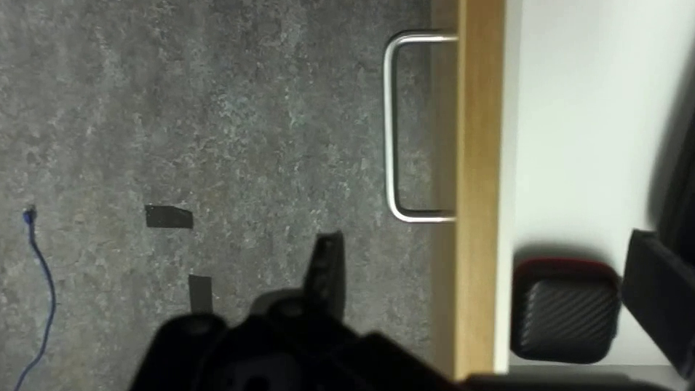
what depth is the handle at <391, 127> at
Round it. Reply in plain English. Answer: The camera sees the handle at <391, 127> at a depth of 0.30 metres.
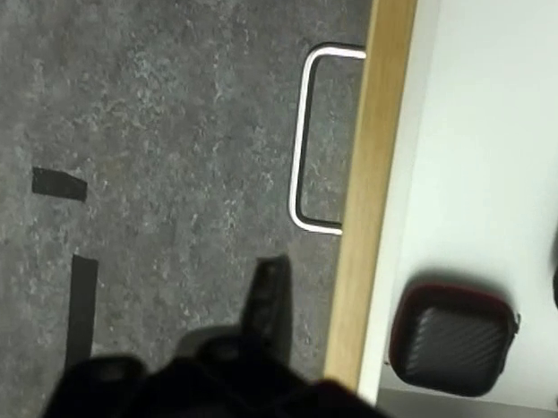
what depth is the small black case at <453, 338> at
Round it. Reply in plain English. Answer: The camera sees the small black case at <453, 338> at a depth of 0.42 metres.
